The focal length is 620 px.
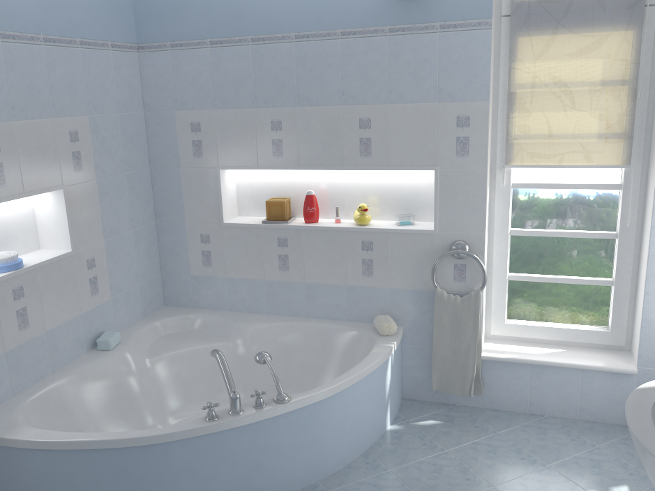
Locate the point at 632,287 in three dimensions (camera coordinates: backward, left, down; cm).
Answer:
(-326, -159, 22)

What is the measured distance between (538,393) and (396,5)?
2.15 metres

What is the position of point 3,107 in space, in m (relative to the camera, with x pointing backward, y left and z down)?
(-2.68, 1.41, -0.60)

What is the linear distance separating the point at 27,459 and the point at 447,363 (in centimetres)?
209

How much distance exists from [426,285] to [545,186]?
81 centimetres

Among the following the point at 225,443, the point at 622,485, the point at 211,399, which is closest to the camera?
the point at 225,443

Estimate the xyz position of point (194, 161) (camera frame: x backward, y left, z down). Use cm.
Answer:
(-364, 78, -50)

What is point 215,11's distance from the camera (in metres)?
3.38

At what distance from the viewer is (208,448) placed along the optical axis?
253 centimetres

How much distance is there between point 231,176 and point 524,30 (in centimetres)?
181

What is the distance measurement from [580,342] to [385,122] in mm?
1610

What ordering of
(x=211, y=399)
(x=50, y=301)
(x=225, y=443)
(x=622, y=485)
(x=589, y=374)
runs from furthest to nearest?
1. (x=211, y=399)
2. (x=589, y=374)
3. (x=50, y=301)
4. (x=622, y=485)
5. (x=225, y=443)

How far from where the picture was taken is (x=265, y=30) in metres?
3.32

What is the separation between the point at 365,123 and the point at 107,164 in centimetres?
142

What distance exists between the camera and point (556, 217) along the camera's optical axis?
129 inches

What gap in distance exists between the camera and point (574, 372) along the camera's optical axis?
3251 mm

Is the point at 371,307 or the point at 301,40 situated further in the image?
the point at 371,307

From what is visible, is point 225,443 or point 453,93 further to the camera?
point 453,93

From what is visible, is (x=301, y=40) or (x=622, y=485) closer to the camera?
(x=622, y=485)

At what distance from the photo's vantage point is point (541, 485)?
2.78 m

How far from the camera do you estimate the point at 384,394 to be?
3.18m

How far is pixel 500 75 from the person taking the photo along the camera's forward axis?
319 centimetres

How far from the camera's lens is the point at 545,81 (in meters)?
3.12
